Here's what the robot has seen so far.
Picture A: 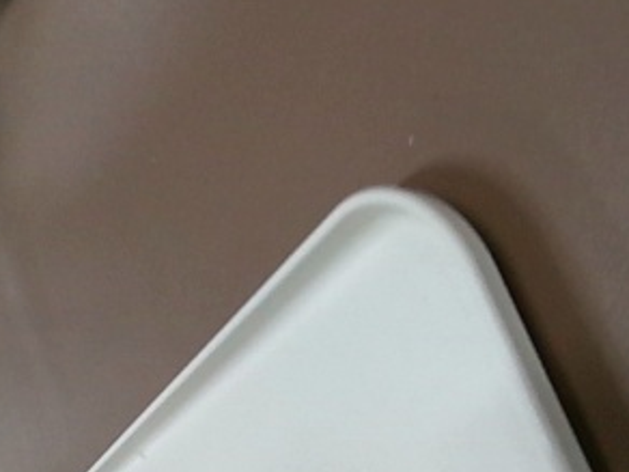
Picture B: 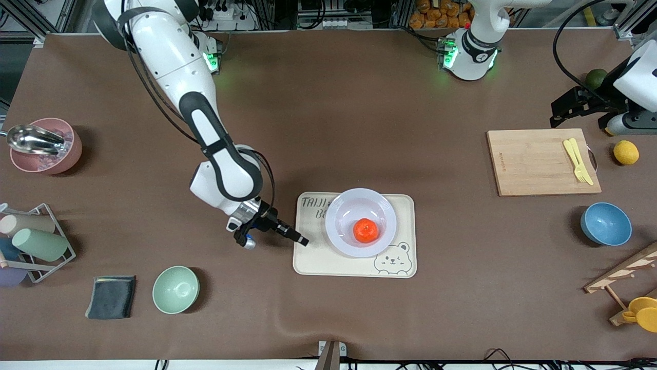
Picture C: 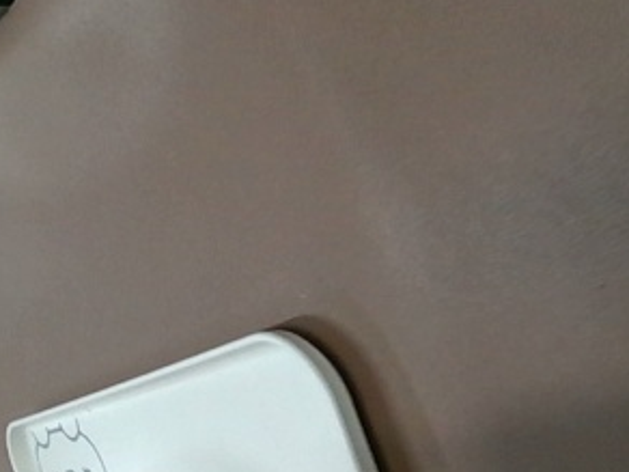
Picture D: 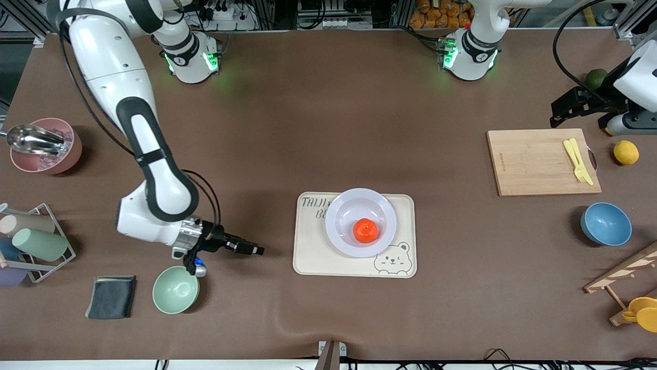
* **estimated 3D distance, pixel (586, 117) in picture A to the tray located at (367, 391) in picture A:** 9.8cm
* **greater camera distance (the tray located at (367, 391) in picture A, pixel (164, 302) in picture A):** pixel (164, 302) in picture A
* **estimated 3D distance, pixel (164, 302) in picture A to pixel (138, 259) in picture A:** 2.7cm
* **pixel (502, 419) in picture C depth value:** 24.5cm
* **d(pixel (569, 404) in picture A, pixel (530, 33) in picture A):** 7.8cm
